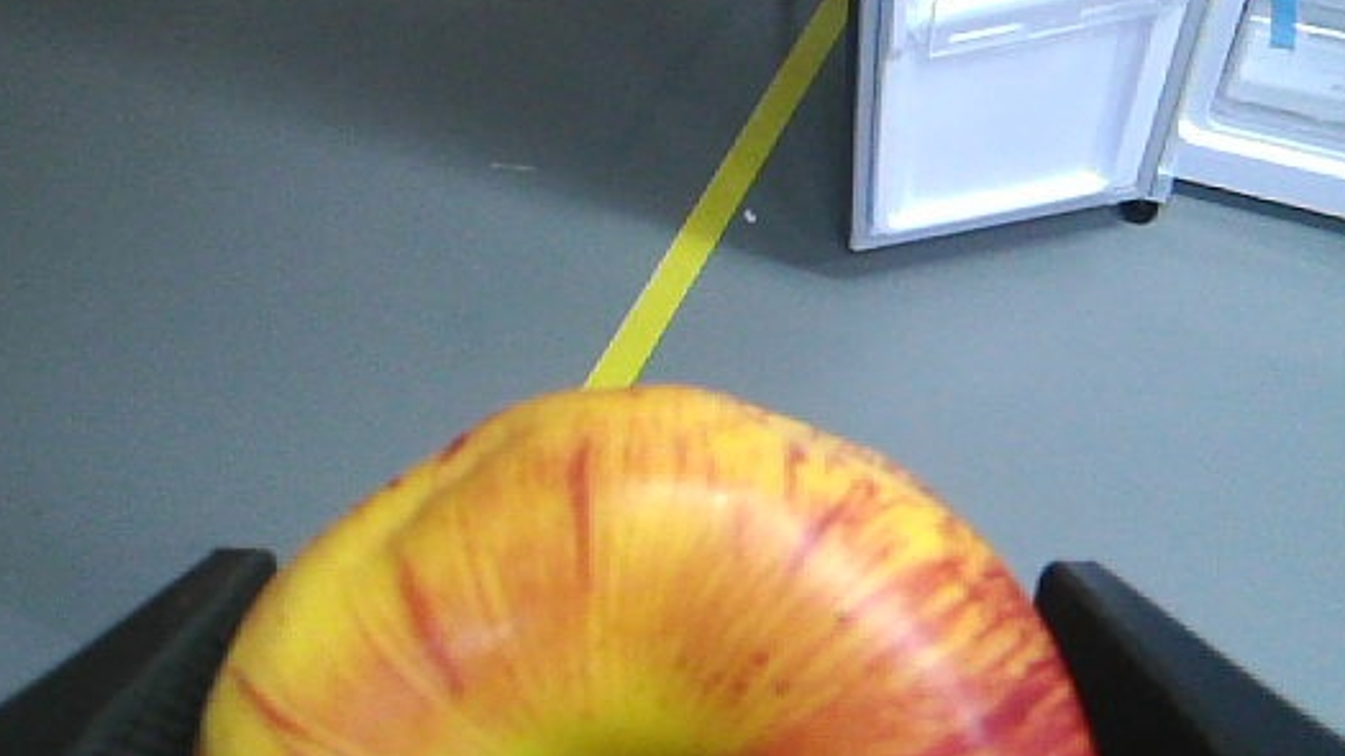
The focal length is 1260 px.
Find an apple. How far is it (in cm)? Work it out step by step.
Position in the image: (652, 693)
Opposite edges: (213, 686), (1069, 686)
Size in pixels = 1069 - 213 = 856 px
True size: about 6.5 cm
Distance from the camera = focal length * true size / size in pixels = 1260 * 6.5 / 856 = 9.6 cm
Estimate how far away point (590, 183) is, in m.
1.765
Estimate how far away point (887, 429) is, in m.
1.460
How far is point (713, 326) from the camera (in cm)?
158.0
